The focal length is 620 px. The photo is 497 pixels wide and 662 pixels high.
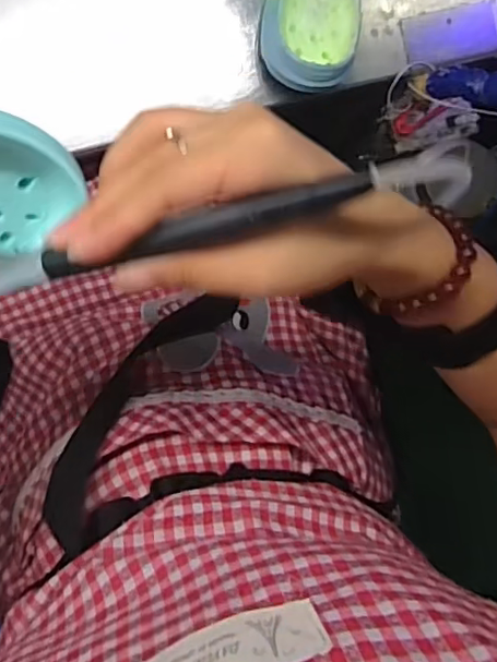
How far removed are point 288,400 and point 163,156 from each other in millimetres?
243

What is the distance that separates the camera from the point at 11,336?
1.534ft

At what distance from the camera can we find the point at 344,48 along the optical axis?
47.7 cm

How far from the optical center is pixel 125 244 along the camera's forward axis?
207mm

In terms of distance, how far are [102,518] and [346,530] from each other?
0.438 ft

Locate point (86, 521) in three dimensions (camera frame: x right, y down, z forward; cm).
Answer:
(-9.2, 10.4, 36.5)

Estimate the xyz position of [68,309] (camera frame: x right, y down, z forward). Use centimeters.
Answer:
(-14.6, -1.9, 49.4)

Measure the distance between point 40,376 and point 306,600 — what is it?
270 mm

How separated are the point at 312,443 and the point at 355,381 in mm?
96

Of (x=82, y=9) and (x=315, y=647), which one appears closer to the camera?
(x=315, y=647)

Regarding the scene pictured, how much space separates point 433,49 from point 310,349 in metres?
0.28

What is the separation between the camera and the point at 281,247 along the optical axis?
21.5cm

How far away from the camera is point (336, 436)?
42.7 cm

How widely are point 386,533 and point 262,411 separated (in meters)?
0.09

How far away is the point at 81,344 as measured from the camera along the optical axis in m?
0.43

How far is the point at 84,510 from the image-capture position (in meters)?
0.37

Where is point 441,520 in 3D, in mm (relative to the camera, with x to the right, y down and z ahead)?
(142, 137, 510)

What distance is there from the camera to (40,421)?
0.43 metres

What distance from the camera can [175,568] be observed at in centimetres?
29.1
